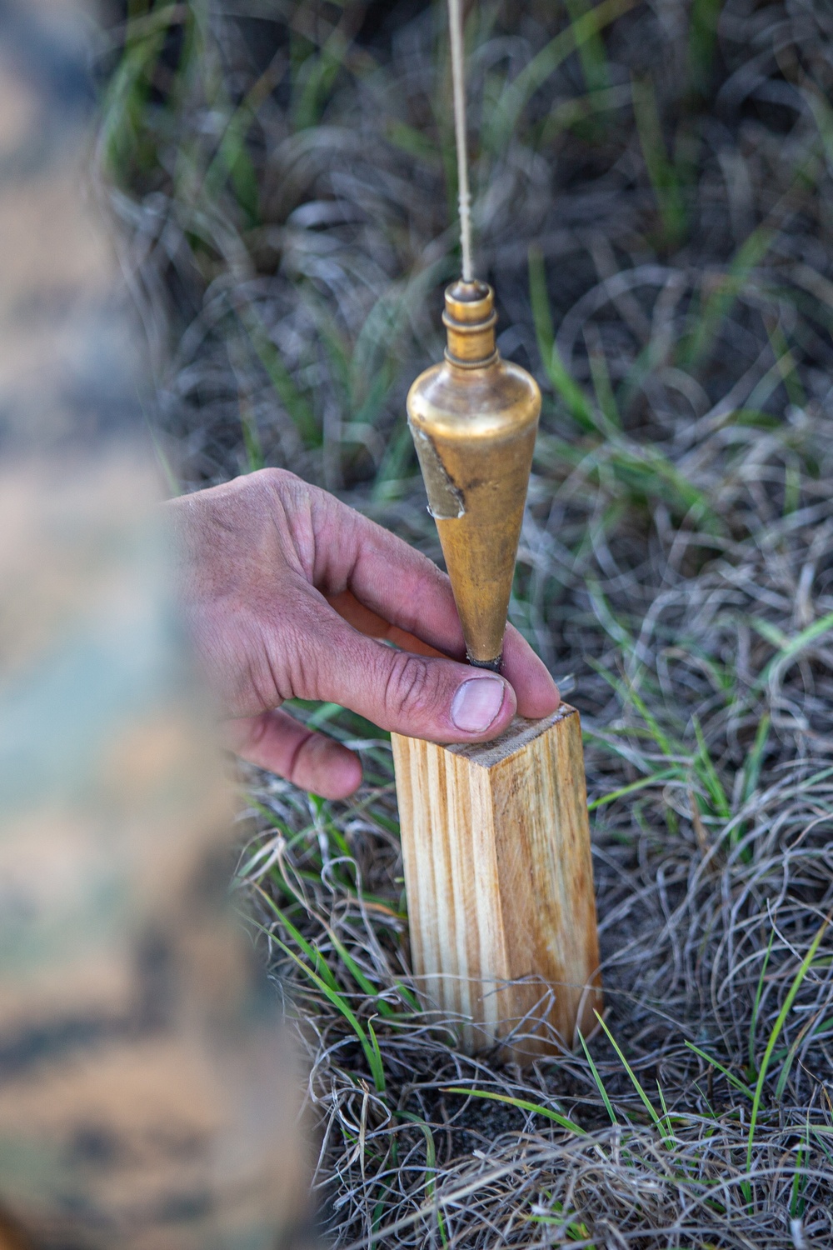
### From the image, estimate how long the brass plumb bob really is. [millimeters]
117

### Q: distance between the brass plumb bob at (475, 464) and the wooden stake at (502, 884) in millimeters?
163

